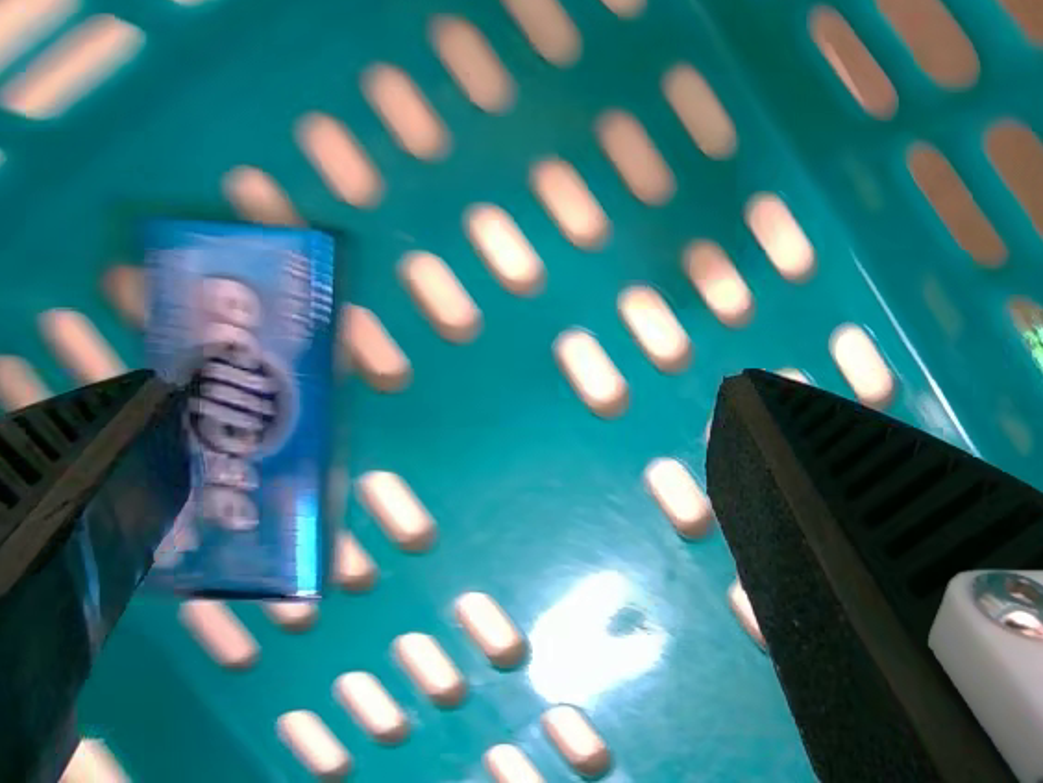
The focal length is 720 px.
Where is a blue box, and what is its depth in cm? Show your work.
Pixel: (243, 293)
Opposite edges: (240, 224), (240, 595)
Span in the image = 595 - 224 = 371 px
Physical span ≈ 8.0 cm
Depth = focal length × physical span / span in the image = 720 × 8.0 / 371 = 15.5 cm
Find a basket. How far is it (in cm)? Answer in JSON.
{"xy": [633, 149], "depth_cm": 16.5}
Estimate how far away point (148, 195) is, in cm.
16.1
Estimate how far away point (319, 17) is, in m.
0.158
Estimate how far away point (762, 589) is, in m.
0.096
